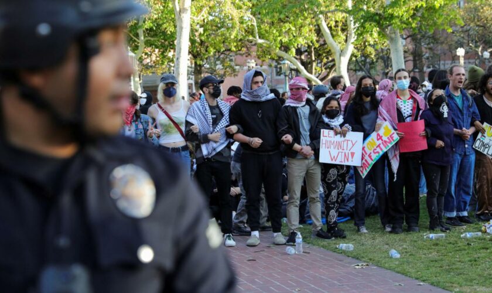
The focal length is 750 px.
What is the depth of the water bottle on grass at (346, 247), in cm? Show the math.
Edges: (336, 246), (354, 247)
Real span ≈ 21.1 cm
Span in pixels = √((354 - 336)² + (247 - 246)²) = 18 px
Depth = focal length × real span / span in pixels = 750 × 21.1 / 18 = 879.2 cm
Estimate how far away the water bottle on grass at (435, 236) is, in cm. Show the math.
Edges: (423, 236), (445, 236)
Real span ≈ 27.7 cm
Span in pixels = 445 - 423 = 22 px
Depth = focal length × real span / span in pixels = 750 × 27.7 / 22 = 944.3 cm
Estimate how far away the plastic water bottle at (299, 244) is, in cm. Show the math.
Edges: (298, 232), (299, 253)
Real span ≈ 26.0 cm
Span in pixels = √((299 - 298)² + (253 - 232)²) = 21 px
Depth = focal length × real span / span in pixels = 750 × 26.0 / 21 = 928.6 cm
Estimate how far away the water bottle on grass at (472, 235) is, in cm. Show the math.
Edges: (460, 235), (481, 235)
Real span ≈ 27.2 cm
Span in pixels = 481 - 460 = 21 px
Depth = focal length × real span / span in pixels = 750 × 27.2 / 21 = 971.4 cm
